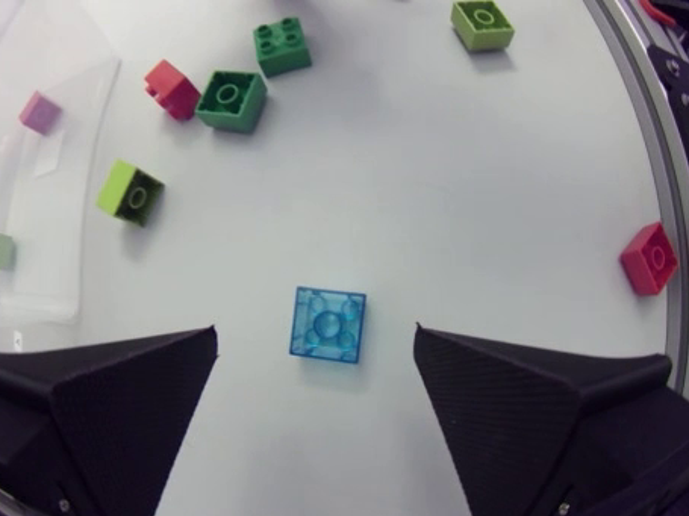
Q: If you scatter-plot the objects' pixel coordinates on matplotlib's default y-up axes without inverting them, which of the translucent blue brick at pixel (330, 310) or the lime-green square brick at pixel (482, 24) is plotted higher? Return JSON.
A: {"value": "the translucent blue brick"}
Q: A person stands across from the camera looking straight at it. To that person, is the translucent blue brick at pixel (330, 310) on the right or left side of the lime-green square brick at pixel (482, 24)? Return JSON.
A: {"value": "right"}
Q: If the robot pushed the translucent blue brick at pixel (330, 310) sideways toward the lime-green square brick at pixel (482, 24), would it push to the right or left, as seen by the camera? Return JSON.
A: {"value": "right"}
